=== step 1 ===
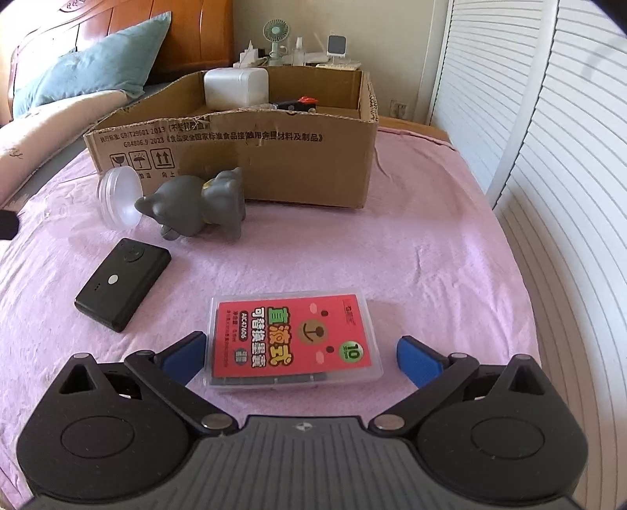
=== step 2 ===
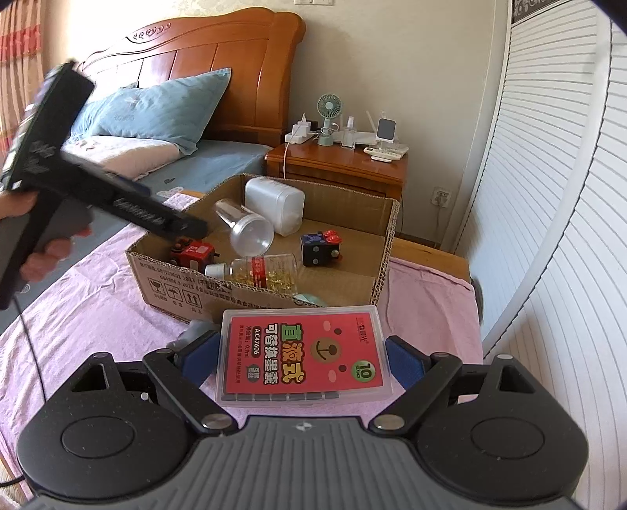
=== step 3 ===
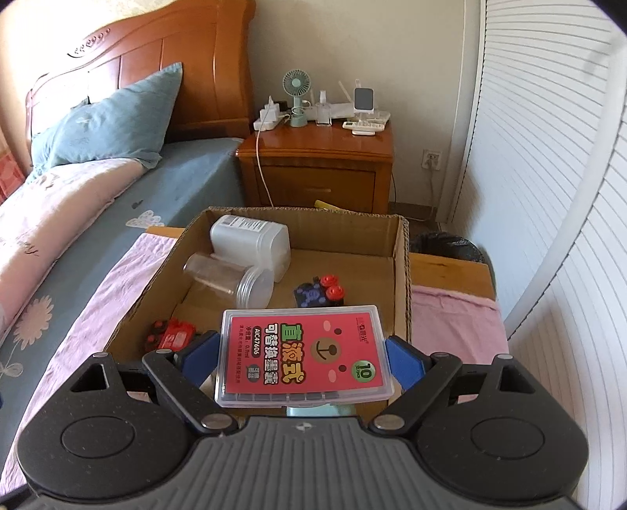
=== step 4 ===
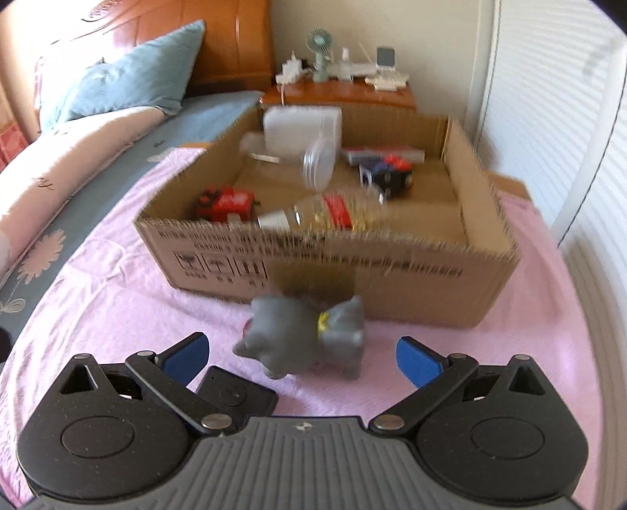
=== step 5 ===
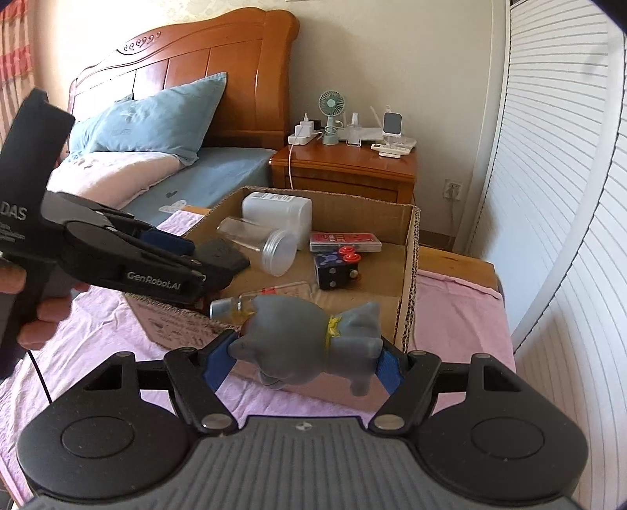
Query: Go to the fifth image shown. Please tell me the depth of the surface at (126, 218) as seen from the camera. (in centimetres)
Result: 20.6 centimeters
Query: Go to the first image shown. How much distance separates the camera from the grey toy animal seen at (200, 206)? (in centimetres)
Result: 18.3 centimeters
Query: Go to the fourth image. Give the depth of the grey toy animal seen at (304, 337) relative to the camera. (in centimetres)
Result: 15.8 centimeters
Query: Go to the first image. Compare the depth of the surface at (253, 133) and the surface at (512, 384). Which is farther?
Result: the surface at (253, 133)
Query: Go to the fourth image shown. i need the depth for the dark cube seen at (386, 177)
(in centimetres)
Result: 24.8 centimeters
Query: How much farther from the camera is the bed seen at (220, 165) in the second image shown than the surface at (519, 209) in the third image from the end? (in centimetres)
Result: 31.3 centimeters
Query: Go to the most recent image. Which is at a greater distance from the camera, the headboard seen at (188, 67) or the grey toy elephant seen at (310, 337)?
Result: the headboard
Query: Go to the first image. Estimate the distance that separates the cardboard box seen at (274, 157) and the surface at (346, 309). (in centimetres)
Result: 11.6 centimeters
